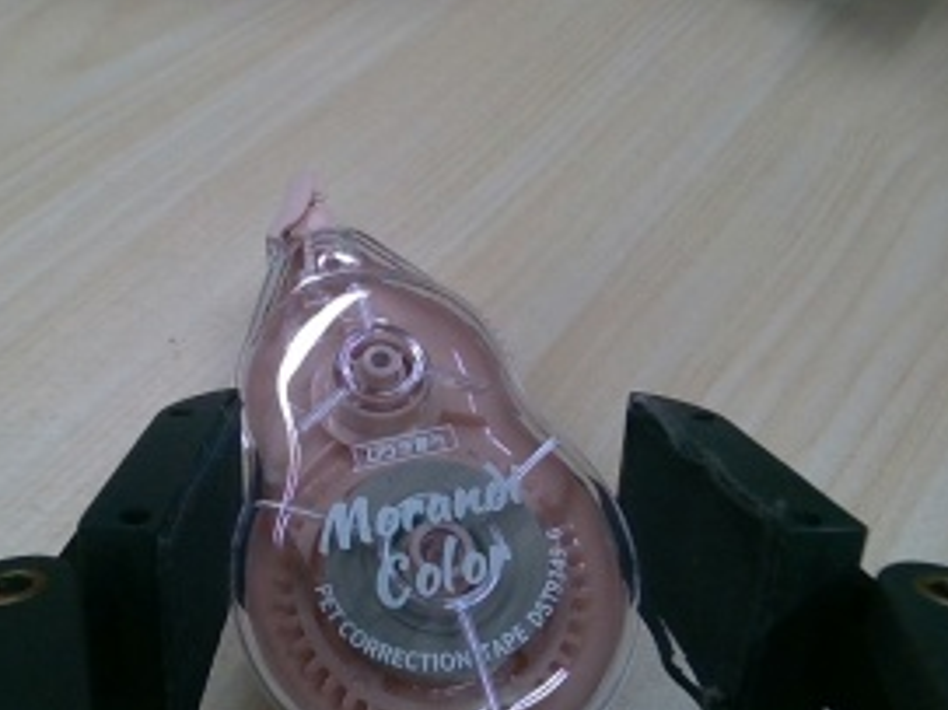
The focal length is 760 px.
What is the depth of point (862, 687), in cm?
6.7
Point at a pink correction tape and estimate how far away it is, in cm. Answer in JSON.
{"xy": [439, 592], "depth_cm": 7.8}
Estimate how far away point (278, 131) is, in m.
0.18
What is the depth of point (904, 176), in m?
0.18
